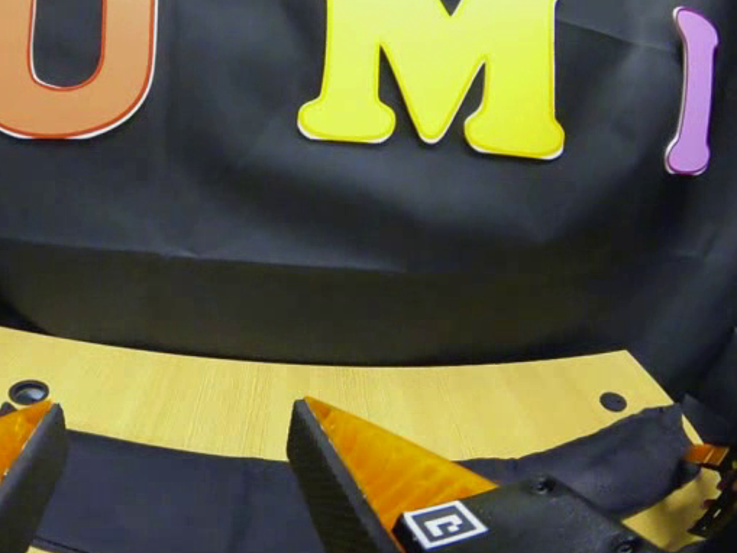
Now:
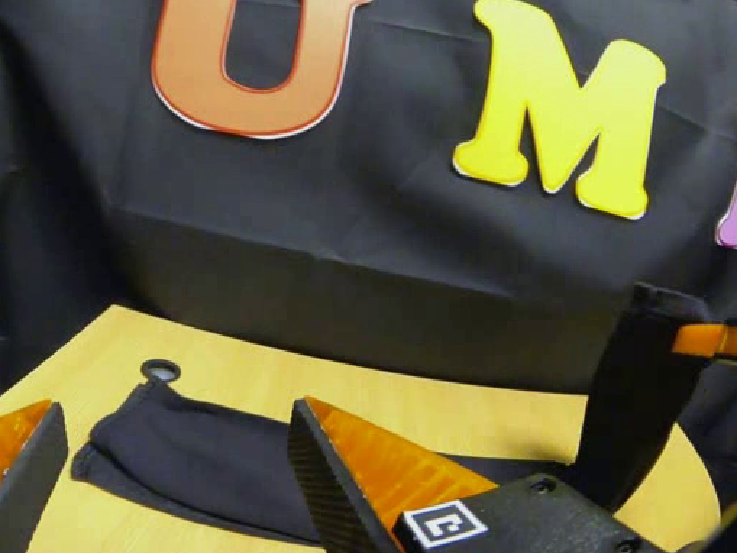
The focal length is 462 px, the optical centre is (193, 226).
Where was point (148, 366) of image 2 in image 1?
[17, 388]
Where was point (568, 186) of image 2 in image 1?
[453, 132]
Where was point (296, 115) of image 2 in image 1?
[113, 105]
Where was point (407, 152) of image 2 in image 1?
[243, 124]
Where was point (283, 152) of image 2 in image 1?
[109, 148]
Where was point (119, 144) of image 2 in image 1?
out of view
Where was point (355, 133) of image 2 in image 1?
[180, 113]
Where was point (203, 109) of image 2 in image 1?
[21, 118]
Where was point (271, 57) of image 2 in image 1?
[79, 47]
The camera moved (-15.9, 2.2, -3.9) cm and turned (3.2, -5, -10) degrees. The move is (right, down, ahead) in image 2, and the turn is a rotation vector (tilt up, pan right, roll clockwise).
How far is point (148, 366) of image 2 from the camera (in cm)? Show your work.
In image 1: (17, 388)
Lens distortion: too large to triangulate
Depth ≈ 55.4 cm
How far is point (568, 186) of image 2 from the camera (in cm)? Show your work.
In image 1: (453, 132)
Lens distortion: too large to triangulate
Depth ≈ 48.0 cm
